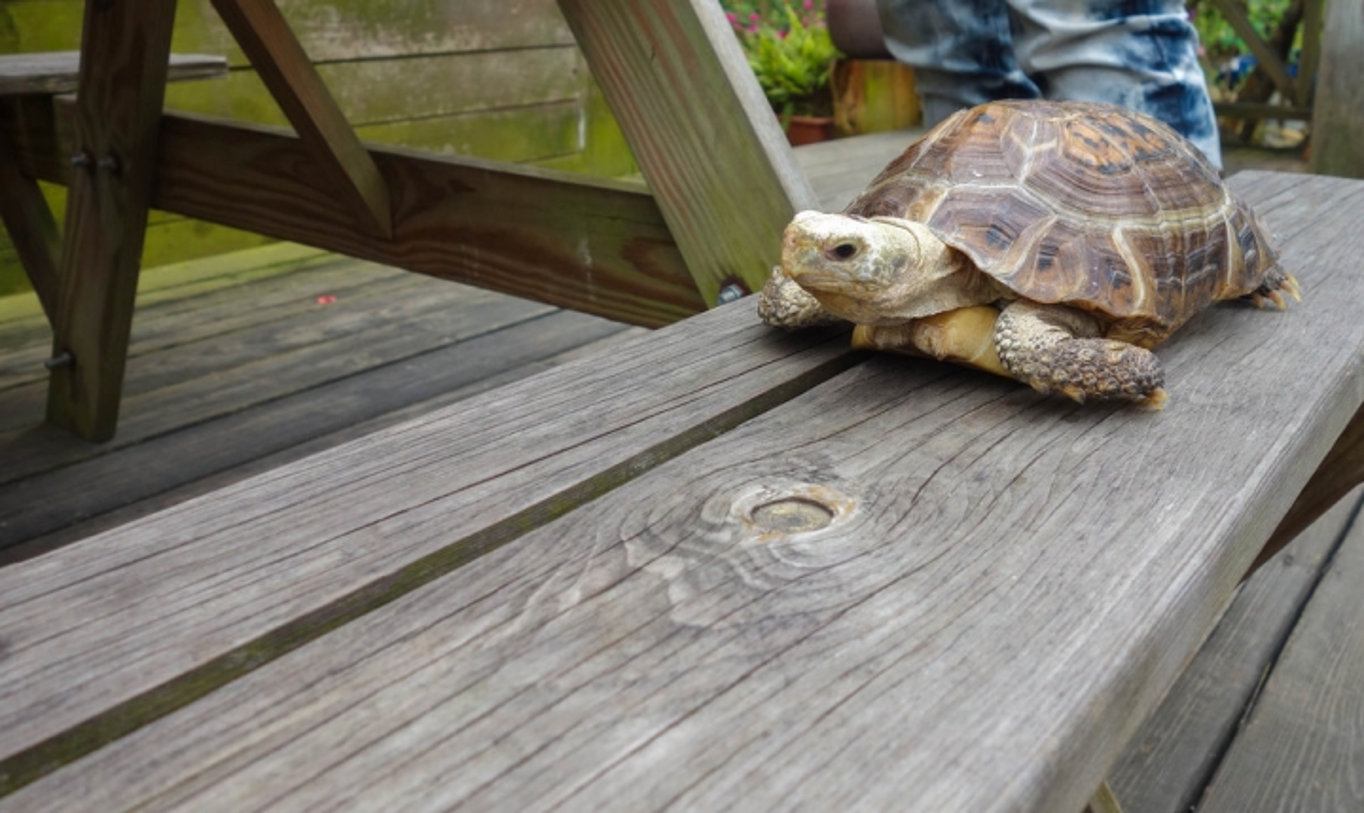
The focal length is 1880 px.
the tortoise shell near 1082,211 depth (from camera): 29.3 inches
